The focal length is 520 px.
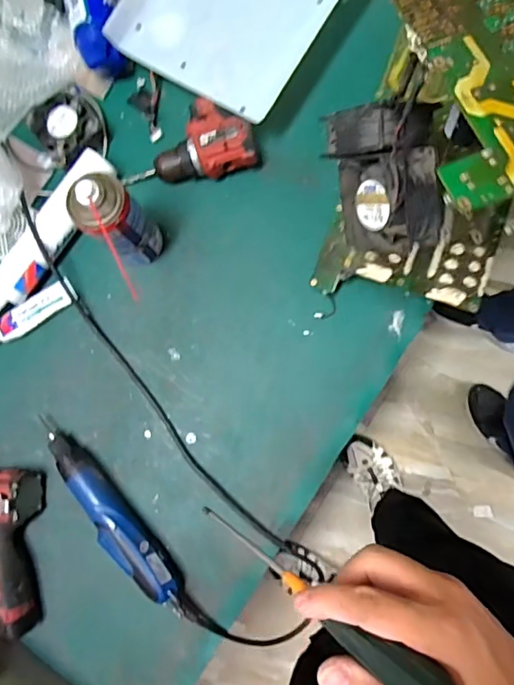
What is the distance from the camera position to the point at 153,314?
682 mm

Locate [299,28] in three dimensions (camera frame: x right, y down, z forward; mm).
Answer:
(54, -397, 648)

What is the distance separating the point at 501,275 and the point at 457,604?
1.256 metres

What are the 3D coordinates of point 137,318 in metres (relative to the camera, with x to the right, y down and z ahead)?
(-0.157, -0.032, 0.685)

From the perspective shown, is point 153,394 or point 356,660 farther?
point 153,394

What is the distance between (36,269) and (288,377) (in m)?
0.349

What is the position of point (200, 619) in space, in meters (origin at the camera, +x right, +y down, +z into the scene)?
(-0.067, 0.330, 0.633)

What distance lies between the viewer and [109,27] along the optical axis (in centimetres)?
65.6

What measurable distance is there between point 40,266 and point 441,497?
1110mm

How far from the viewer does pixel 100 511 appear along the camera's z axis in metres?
0.628

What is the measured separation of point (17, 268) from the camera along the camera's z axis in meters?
0.664

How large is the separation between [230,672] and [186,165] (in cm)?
127.4

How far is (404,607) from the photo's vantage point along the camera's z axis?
27.8cm

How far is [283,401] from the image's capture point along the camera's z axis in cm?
65.2

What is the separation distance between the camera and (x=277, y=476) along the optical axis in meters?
0.652

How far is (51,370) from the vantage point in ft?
2.242

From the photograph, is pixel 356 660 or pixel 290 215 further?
pixel 290 215

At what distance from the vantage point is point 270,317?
0.664 m

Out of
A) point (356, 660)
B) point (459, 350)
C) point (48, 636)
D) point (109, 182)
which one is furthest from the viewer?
point (459, 350)

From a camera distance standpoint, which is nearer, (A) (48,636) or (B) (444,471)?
(A) (48,636)

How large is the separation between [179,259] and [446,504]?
39.48 inches

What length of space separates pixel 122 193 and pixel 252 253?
192 mm

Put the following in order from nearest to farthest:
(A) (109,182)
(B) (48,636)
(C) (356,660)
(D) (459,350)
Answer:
(C) (356,660) → (A) (109,182) → (B) (48,636) → (D) (459,350)
